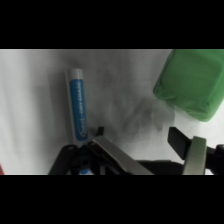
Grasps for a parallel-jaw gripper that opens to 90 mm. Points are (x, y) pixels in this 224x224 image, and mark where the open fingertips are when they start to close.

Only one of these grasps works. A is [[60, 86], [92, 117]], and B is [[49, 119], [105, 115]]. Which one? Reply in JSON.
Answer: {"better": "B", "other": "slips"}

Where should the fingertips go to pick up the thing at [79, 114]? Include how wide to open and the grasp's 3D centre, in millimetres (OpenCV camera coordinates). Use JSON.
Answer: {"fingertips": [[59, 109], [94, 106]], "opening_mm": 41, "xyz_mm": [-42, -6, 147]}

